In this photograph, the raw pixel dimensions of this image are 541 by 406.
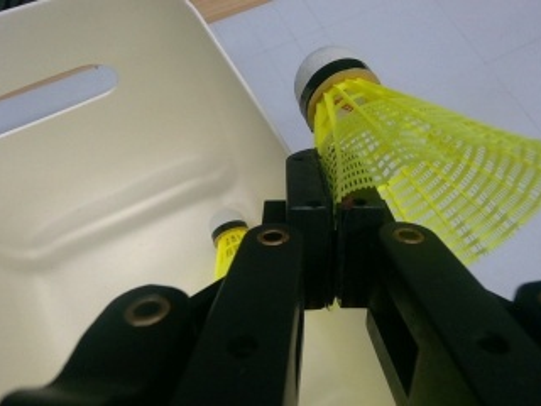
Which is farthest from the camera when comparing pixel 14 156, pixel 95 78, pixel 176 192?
pixel 95 78

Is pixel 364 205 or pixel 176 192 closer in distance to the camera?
pixel 364 205

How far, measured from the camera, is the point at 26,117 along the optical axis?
1.030 feet

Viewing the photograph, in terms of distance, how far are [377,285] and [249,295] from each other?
0.033m

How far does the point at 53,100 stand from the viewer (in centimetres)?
31.9

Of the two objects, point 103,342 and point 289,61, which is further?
point 289,61

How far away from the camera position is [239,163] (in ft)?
0.956

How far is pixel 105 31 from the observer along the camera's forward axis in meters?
0.188

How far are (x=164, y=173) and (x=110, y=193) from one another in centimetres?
4.2

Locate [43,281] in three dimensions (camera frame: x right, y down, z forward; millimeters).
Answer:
(-160, 56, 272)

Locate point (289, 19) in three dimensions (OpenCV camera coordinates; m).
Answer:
(0.019, -0.173, 0.346)

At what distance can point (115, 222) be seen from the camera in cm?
28.5

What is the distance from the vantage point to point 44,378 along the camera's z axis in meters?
0.252

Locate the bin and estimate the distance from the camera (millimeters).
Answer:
(112, 170), 280 millimeters

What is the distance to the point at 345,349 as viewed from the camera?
0.251 metres

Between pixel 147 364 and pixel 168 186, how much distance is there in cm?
24.9

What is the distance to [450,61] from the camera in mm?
329

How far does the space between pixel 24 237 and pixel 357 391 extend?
257 millimetres
